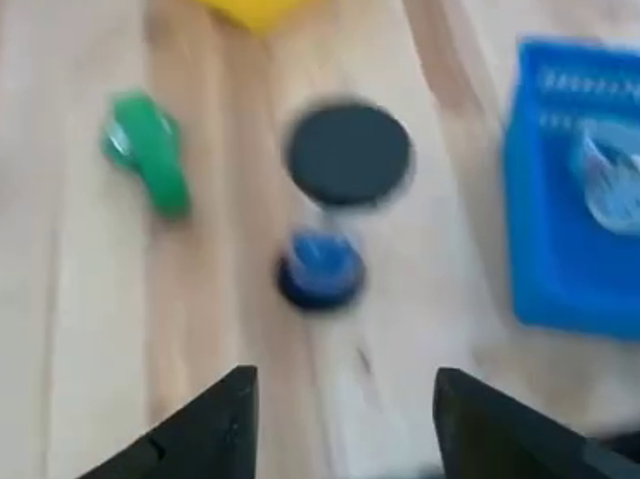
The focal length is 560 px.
Question: Should the gripper move to the right or to the left in order to pull away from the yellow basket at <262, 14>?
Answer: right

Question: Would the fingertips overshoot the yellow basket at <262, 14> if the gripper advanced 52 cm?
Answer: yes

